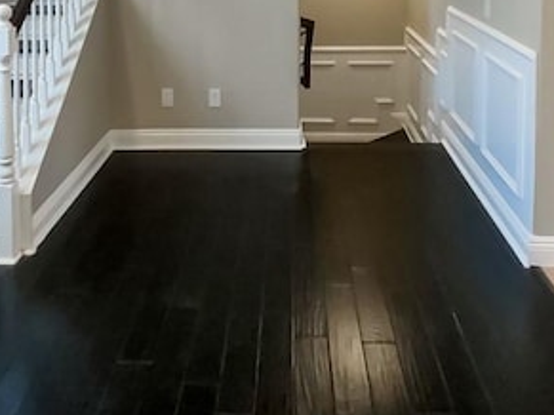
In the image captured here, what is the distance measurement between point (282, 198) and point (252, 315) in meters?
1.66

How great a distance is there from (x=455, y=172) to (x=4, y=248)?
109 inches

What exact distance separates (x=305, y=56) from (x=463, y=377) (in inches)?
186

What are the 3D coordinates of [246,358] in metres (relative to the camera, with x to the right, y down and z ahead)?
(-0.10, 0.51, 3.45)

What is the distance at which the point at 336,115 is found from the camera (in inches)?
340

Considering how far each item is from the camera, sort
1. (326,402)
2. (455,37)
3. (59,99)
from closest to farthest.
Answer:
(326,402)
(59,99)
(455,37)

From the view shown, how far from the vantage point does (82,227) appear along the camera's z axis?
488 centimetres

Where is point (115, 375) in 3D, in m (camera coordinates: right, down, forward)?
(-0.53, 0.55, 3.31)

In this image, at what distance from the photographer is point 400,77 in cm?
842

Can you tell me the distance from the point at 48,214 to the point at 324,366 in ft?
6.58

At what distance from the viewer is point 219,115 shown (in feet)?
21.7

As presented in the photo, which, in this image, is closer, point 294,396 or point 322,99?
point 294,396

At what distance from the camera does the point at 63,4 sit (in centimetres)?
552

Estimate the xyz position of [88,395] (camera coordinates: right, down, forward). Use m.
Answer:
(-0.59, 0.59, 3.18)

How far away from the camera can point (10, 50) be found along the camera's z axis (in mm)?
4298

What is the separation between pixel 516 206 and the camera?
15.3 feet

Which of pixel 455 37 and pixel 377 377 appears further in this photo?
pixel 455 37

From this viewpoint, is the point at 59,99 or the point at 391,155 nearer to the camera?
the point at 59,99

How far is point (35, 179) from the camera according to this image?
4.63 m

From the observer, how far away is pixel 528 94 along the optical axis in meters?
4.41

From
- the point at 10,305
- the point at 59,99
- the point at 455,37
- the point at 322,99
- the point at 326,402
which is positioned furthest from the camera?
the point at 322,99

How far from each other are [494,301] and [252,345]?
1032mm

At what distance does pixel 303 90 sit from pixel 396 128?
2.85 ft
